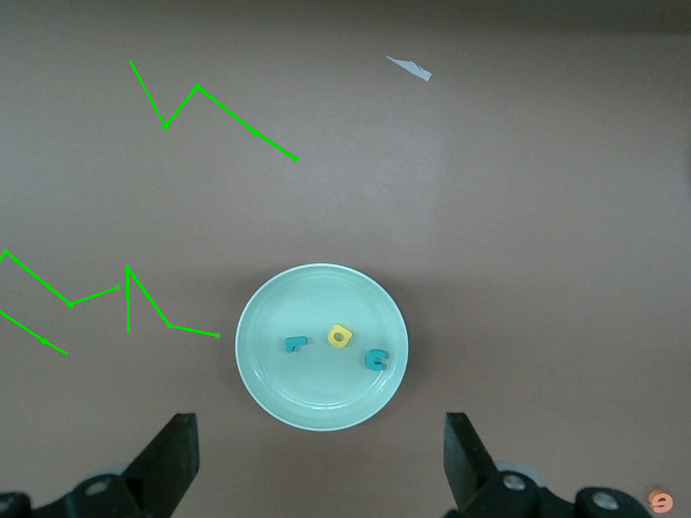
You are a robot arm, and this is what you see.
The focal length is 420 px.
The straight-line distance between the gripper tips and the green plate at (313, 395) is 35.6 centimetres.
